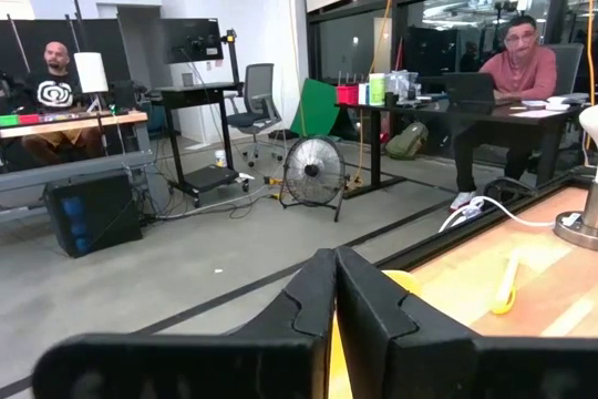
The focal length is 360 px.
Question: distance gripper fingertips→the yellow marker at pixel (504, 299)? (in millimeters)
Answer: Approx. 337mm.

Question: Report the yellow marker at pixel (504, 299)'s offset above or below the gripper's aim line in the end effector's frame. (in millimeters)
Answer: 165mm down.

